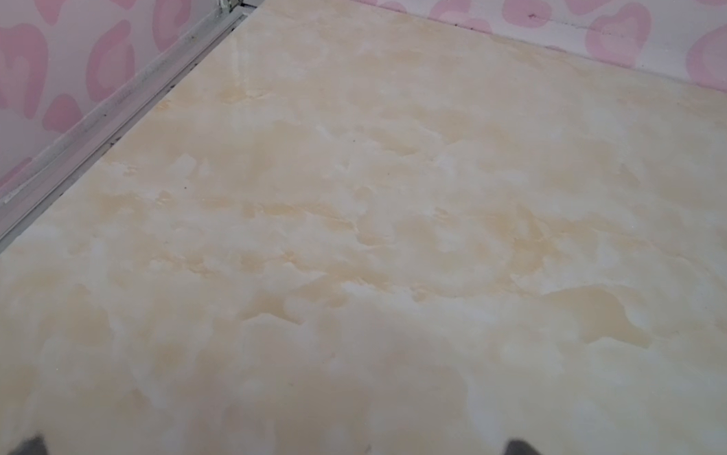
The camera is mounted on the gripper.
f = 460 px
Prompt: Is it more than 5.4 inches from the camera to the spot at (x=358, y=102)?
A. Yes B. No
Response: A. Yes

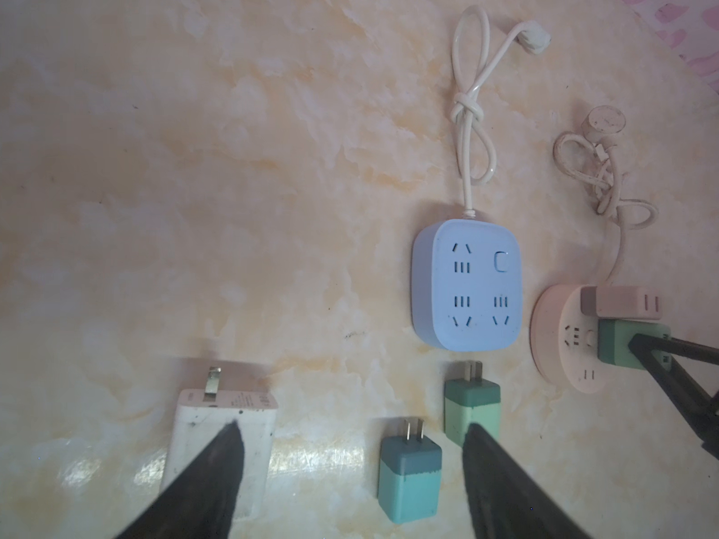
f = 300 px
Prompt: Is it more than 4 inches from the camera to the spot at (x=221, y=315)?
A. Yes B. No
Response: A. Yes

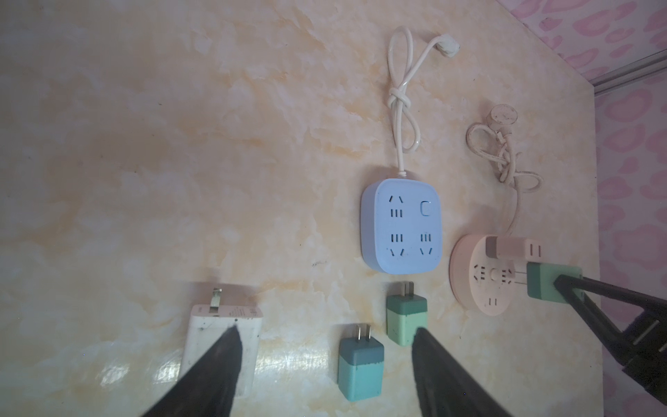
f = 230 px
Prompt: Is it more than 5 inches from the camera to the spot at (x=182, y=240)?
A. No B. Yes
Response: B. Yes

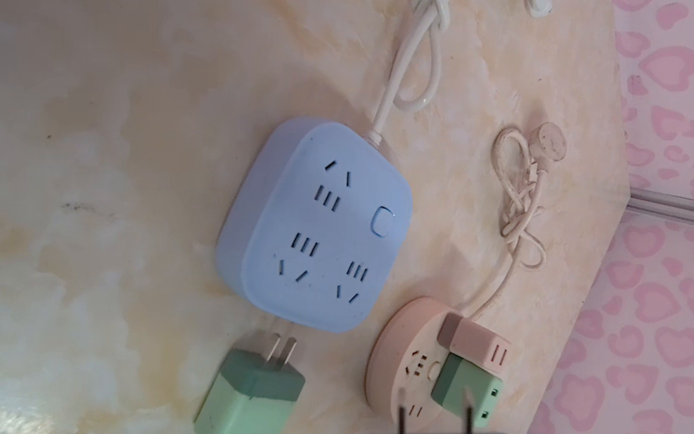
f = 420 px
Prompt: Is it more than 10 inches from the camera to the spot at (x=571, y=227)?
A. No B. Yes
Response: B. Yes

